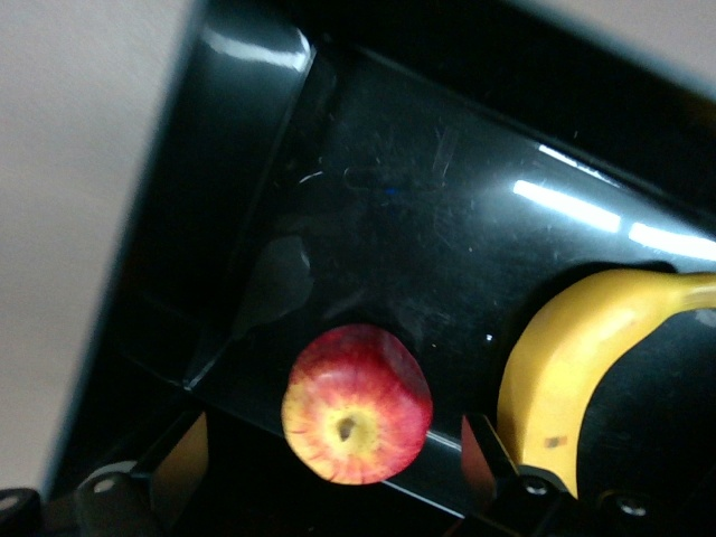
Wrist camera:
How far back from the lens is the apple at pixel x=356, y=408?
18.4 centimeters.
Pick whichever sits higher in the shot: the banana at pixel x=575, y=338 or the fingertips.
The banana at pixel x=575, y=338.
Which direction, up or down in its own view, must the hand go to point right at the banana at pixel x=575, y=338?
Up.
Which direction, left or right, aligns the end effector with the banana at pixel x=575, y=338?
Right.
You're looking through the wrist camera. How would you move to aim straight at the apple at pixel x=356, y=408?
Right by 0.8 centimeters / up by 0.3 centimeters.
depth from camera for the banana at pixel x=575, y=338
20.1 centimeters.
